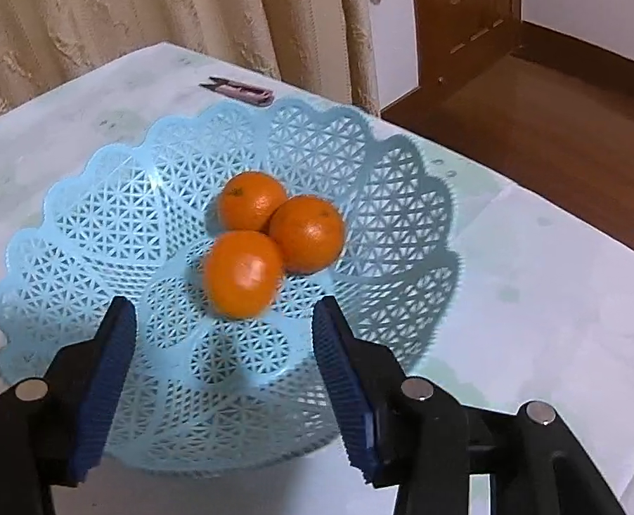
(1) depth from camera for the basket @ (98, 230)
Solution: Roughly 22.6 centimeters from the viewpoint.
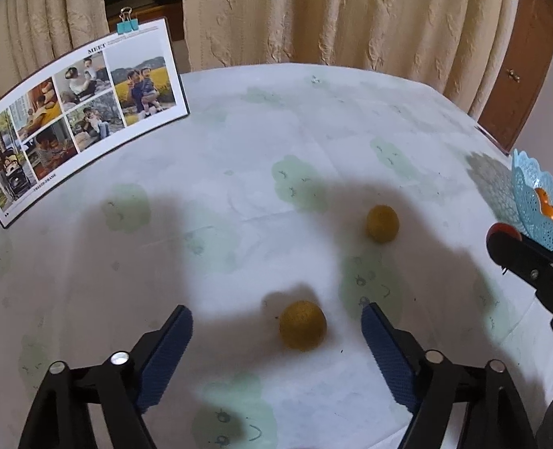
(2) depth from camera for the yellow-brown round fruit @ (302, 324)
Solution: Roughly 11.5 centimeters from the viewpoint.
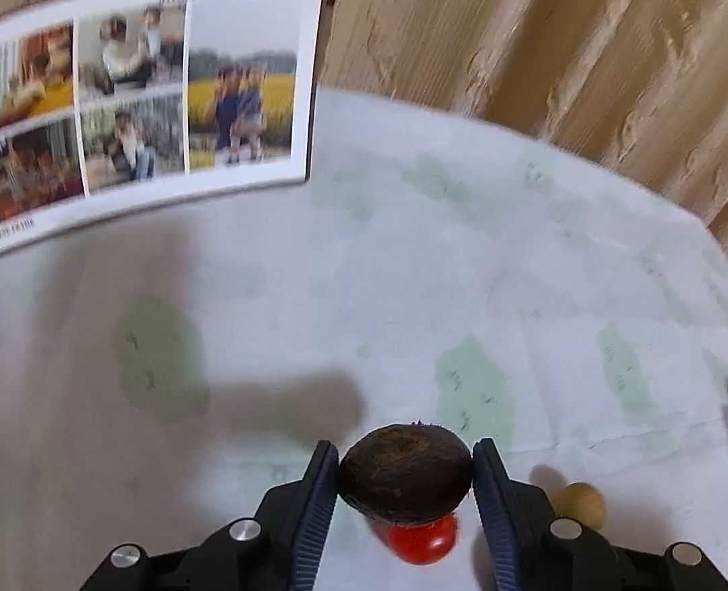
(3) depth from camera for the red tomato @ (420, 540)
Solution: Roughly 13.0 centimeters from the viewpoint.
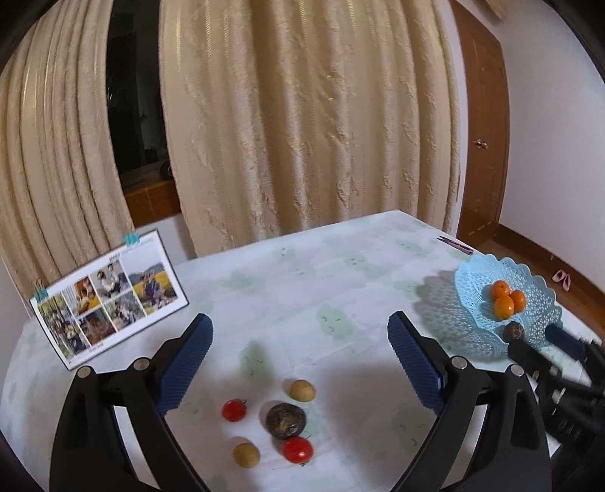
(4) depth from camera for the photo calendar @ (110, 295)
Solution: Roughly 27.7 centimeters from the viewpoint.
